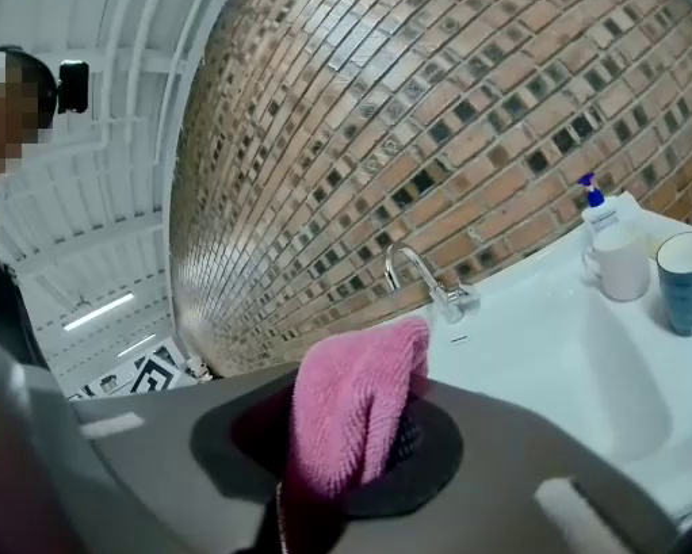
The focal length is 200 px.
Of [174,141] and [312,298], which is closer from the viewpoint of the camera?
[312,298]

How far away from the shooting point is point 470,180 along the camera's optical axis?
1.308 feet

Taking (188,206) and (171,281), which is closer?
(188,206)

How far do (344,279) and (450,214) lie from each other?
398 mm

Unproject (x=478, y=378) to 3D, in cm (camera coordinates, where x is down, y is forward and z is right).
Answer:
(20.6, 35.5, 26.7)

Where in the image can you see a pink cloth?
[363, 374]

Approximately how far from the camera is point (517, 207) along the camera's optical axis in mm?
370

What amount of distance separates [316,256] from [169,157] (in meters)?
1.494

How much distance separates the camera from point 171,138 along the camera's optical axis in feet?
3.167

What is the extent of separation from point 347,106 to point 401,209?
1.055 feet

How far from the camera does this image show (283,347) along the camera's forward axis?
1.185 m

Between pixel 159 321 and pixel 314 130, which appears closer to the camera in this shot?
pixel 314 130

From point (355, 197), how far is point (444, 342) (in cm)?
45.6

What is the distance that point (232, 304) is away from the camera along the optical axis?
1364mm

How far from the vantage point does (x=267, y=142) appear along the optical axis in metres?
0.627

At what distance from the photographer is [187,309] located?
2461 millimetres

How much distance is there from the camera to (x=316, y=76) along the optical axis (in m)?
0.439

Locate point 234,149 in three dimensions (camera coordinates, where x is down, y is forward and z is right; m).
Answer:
(-0.556, 0.724, -0.483)
